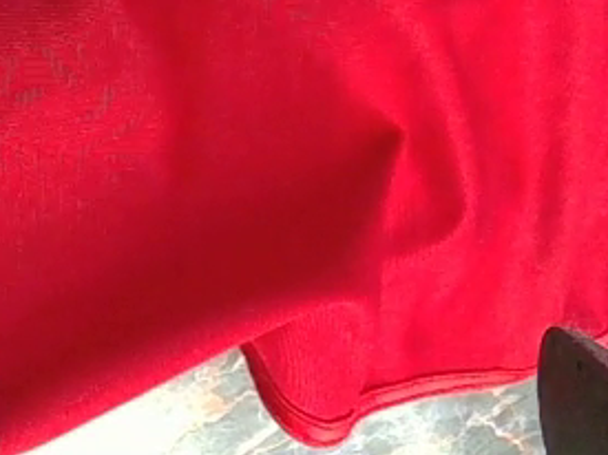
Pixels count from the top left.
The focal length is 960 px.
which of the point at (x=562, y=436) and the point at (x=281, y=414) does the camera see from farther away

point at (x=281, y=414)

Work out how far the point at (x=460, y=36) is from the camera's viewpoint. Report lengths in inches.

9.3

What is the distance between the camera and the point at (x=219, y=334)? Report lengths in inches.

8.8

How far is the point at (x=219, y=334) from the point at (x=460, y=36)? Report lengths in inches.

3.7

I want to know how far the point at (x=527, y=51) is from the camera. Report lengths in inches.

10.1

